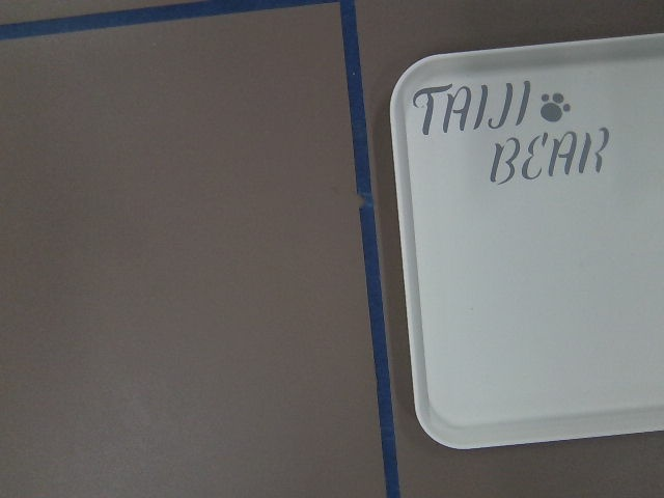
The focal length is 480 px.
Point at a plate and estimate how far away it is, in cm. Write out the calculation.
Location: (540, 301)
Edge pixels: (524, 47), (558, 440)
Apparent size = √((558 − 524)² + (440 − 47)²) = 394 px
Actual size ≈ 26.9 cm
Distance = focal length × actual size ÷ apparent size = 480 × 26.9 ÷ 394 = 32.8 cm
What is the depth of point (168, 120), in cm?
32.8
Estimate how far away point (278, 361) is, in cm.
34.4
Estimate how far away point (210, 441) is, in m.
0.35
